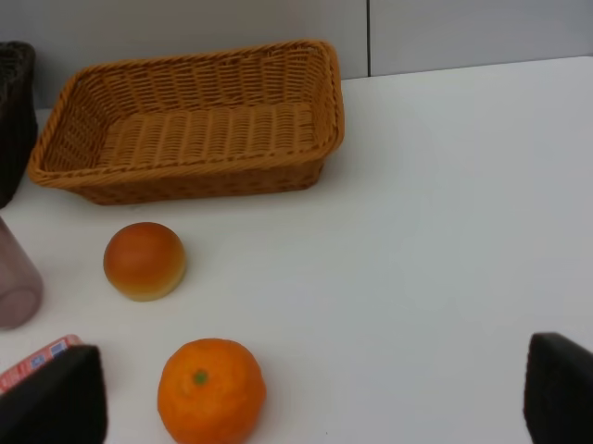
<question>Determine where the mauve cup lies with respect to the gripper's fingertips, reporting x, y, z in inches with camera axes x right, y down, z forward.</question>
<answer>(-9.1, 0.5, 13.1)</answer>
